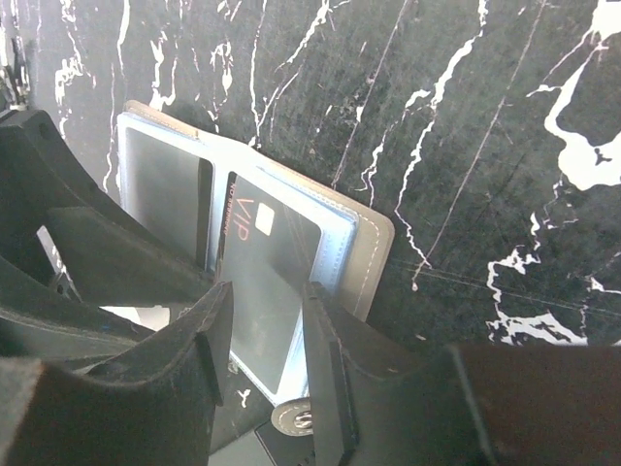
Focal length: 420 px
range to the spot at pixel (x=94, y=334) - 14.3 centimetres
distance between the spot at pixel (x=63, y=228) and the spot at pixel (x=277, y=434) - 13.4 centimetres
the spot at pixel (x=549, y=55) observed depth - 10.2 centimetres
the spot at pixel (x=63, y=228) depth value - 18.1 centimetres
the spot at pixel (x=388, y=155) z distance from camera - 13.5 centimetres
